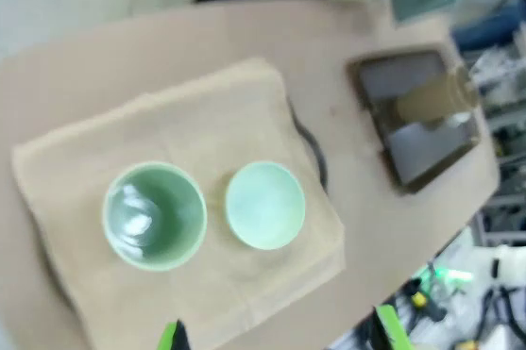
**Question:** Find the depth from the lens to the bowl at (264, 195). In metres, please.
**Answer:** Approx. 0.469 m.

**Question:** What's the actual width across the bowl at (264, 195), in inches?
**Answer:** Approx. 4.2 in.

